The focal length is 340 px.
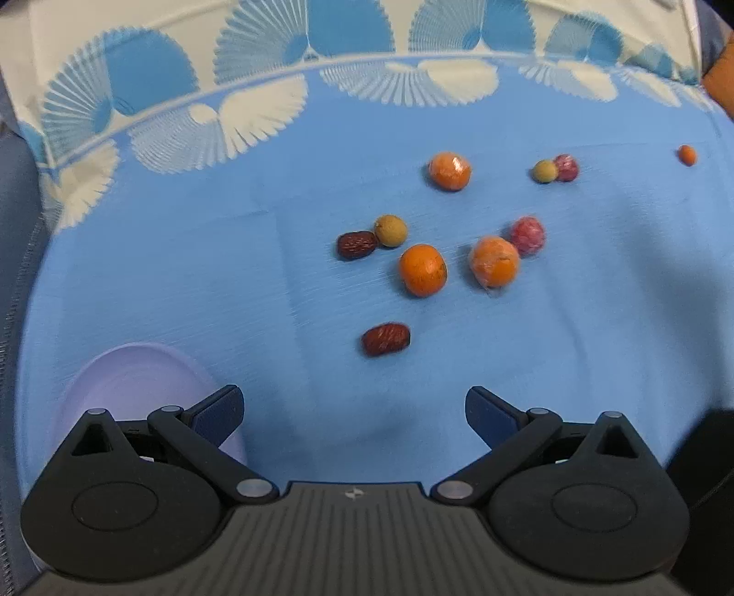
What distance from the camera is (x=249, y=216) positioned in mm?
311

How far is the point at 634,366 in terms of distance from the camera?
0.202 metres

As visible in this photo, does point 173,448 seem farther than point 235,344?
No

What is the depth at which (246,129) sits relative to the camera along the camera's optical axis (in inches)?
15.02

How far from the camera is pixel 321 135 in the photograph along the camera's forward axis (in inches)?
14.18

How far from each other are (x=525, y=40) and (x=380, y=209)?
528mm

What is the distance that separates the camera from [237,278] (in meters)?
0.279

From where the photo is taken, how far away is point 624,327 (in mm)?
219

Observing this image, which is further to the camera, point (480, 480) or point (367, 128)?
point (367, 128)

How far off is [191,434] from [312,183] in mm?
291

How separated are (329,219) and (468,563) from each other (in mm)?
287

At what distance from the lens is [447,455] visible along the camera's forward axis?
0.197 m

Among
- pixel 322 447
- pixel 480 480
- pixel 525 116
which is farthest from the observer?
pixel 525 116

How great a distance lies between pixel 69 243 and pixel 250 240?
0.964 feet

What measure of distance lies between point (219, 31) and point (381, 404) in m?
0.512

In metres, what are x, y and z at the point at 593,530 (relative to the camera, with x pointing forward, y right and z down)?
(0.039, 0.042, 0.040)

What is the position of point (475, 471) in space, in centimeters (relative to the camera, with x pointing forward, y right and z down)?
(6.5, 2.6, 3.6)

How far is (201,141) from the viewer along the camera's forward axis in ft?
1.252

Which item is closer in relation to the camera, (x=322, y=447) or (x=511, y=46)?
(x=322, y=447)

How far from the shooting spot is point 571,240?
265 mm

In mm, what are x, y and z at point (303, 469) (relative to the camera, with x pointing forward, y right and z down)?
(200, -35, 105)

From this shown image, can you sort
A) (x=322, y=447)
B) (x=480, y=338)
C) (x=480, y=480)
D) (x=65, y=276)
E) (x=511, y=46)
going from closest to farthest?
(x=480, y=480)
(x=322, y=447)
(x=480, y=338)
(x=65, y=276)
(x=511, y=46)

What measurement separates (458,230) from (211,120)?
369mm
